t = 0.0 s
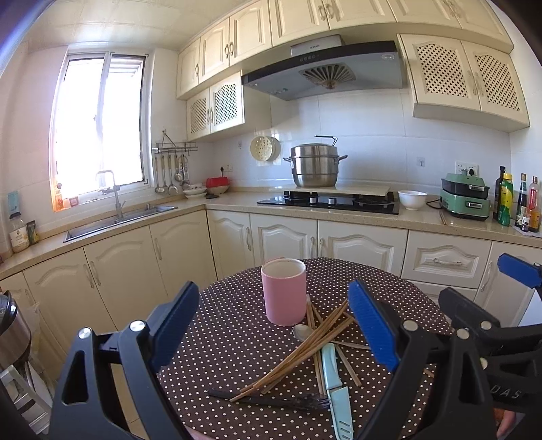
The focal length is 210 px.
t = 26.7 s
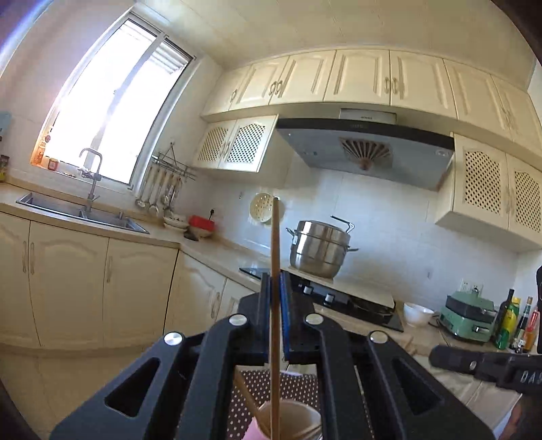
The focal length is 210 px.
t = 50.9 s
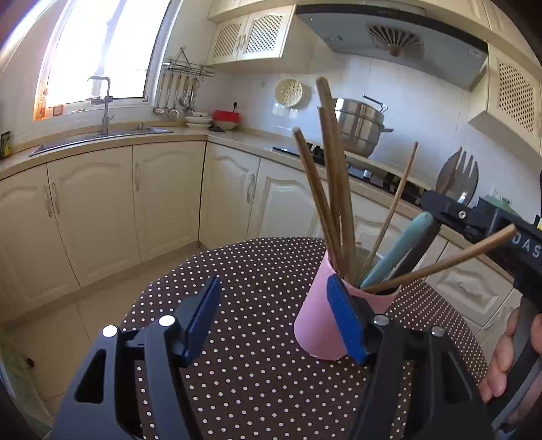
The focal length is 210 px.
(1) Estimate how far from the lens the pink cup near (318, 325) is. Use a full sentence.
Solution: The pink cup near (318, 325) has a depth from the camera of 7.0 inches.
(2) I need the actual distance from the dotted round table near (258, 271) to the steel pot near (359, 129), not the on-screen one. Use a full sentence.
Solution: Taking depth into account, the dotted round table near (258, 271) and the steel pot near (359, 129) are 31.4 inches apart.
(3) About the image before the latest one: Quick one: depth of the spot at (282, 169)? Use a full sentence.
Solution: Judging by eye, the spot at (282, 169) is 57.1 inches from the camera.
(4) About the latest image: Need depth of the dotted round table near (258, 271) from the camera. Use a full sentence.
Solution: The image puts the dotted round table near (258, 271) at a depth of 11.9 inches.
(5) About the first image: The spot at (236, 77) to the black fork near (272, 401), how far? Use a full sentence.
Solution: The black fork near (272, 401) lies at a distance from the spot at (236, 77) of about 67.3 inches.
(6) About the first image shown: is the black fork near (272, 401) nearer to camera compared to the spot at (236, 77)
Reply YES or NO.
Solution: YES
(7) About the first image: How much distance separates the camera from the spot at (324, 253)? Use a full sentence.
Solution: Looking through the camera, the spot at (324, 253) is about 37.2 inches away.
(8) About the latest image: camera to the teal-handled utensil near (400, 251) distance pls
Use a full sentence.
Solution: The scene depth at the teal-handled utensil near (400, 251) is 4.7 inches.
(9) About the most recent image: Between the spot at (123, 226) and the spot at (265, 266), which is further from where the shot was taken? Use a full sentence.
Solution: Of the spot at (265, 266) and the spot at (123, 226), the one with the larger depth is the spot at (123, 226).
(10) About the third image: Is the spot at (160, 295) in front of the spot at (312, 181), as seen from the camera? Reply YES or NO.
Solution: NO
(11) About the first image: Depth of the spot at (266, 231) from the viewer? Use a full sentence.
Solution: The distance between the lens and the spot at (266, 231) is 43.8 inches.
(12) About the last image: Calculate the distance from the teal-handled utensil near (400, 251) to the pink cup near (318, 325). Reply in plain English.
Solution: Straight-line distance, the teal-handled utensil near (400, 251) to the pink cup near (318, 325): 4.1 inches.
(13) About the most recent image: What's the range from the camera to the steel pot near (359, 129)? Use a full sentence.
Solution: In camera coordinates, the steel pot near (359, 129) has a depth of 30.9 inches.
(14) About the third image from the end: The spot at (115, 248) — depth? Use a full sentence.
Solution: From where the picture was taken, the spot at (115, 248) is about 34.3 inches away.
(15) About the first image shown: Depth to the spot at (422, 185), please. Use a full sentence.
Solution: The camera is separated from the spot at (422, 185) by 40.7 inches.
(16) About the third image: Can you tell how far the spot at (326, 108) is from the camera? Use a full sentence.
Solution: Along the camera's viewing axis, the spot at (326, 108) is 4.1 inches out.
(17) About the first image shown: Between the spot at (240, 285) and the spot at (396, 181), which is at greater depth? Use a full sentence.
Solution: Between the spot at (396, 181) and the spot at (240, 285), the one that lies farther from the camera is the spot at (396, 181).
